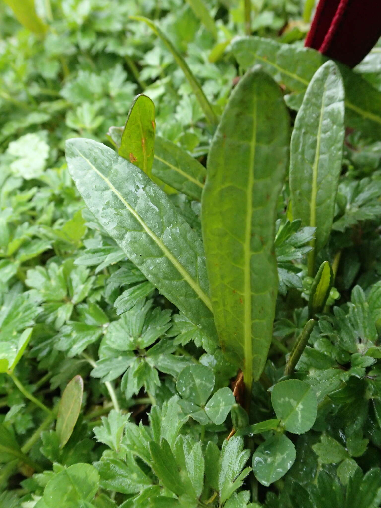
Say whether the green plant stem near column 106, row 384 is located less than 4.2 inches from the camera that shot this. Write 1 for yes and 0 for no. 0
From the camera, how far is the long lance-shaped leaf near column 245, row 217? 4.5 inches.
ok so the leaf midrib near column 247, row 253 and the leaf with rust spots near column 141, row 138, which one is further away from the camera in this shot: The leaf with rust spots.
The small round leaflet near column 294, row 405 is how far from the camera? 5.2 inches.
